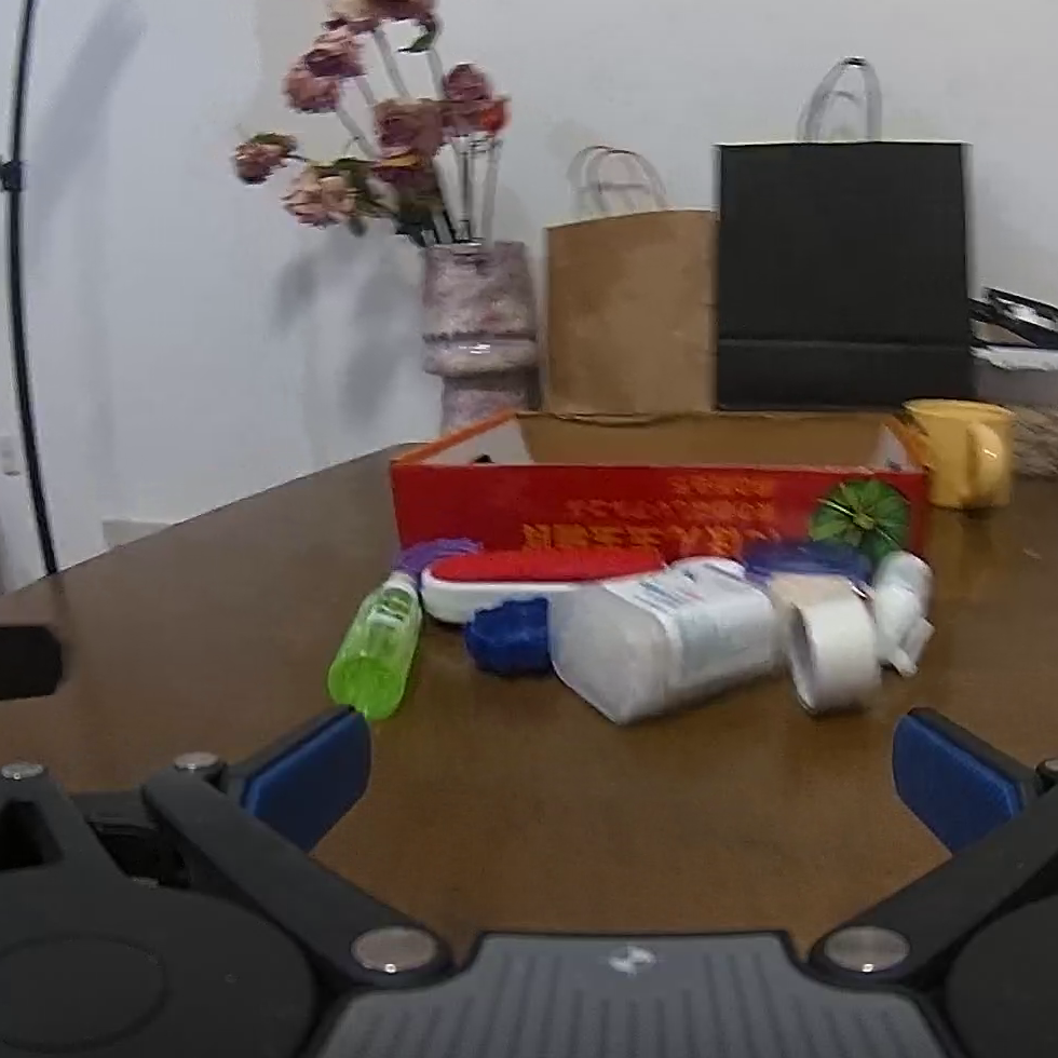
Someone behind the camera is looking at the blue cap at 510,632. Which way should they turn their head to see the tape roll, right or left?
right

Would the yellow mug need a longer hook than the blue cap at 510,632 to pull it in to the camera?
yes

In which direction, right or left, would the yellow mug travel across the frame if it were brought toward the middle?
left

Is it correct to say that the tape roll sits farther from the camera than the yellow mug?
no

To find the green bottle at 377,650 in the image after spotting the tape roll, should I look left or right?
left

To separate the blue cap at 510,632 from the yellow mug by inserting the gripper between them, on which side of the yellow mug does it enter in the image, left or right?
left

